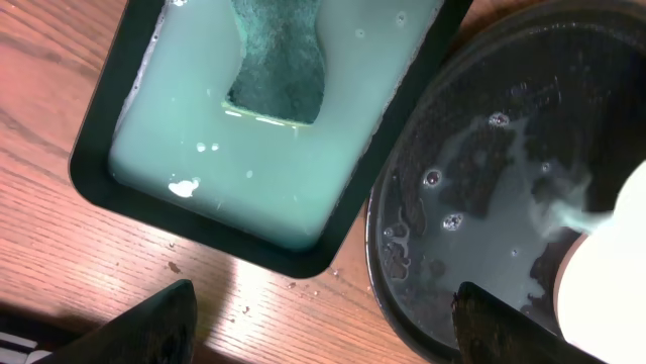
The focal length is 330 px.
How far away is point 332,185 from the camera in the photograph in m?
0.273

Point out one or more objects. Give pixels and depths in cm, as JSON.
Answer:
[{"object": "sponge", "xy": [278, 61], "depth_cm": 22.8}]

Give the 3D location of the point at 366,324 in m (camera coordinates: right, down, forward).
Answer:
(0.041, 0.138, 0.320)

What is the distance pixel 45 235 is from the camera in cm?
24.9

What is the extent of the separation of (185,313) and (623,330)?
47.6cm

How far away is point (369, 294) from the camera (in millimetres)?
313

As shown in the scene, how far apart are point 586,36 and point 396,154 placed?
188 millimetres

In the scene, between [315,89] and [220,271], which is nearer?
[315,89]

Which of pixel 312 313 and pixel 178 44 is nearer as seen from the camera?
pixel 178 44

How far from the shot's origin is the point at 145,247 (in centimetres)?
26.5

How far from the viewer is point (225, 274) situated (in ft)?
0.927

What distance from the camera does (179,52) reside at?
228 mm

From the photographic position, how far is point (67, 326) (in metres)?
0.271

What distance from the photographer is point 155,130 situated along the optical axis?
0.784ft

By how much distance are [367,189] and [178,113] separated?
0.154 metres

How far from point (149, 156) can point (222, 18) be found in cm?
11.2

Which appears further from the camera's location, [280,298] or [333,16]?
[280,298]

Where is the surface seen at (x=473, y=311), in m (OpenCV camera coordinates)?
(0.038, 0.033, 0.084)
